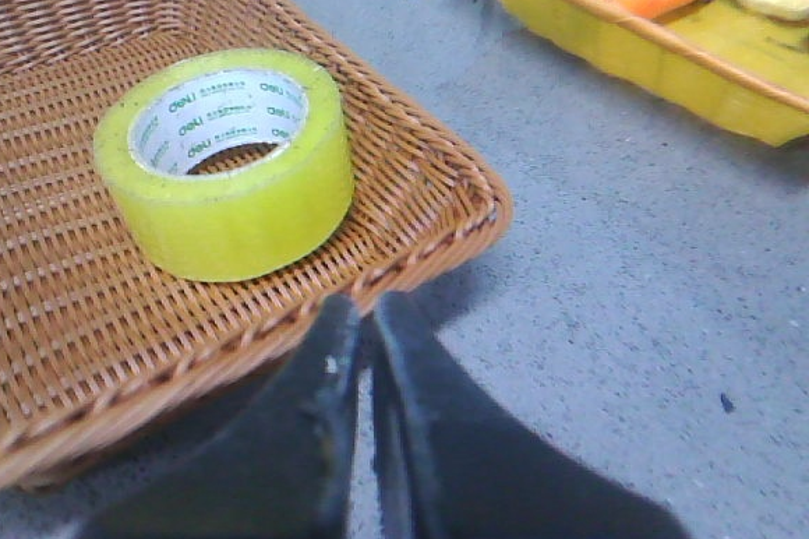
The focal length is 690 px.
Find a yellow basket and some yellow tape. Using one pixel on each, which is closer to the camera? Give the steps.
Yellow basket: at (732, 64), depth ≈ 36.5 cm
Yellow tape: at (228, 225), depth ≈ 27.4 cm
Depths: 27.4 < 36.5
Answer: yellow tape
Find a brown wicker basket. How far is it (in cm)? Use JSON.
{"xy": [57, 344], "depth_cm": 28.0}
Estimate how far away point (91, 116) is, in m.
0.40
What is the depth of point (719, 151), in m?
0.41
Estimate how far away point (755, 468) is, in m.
0.26
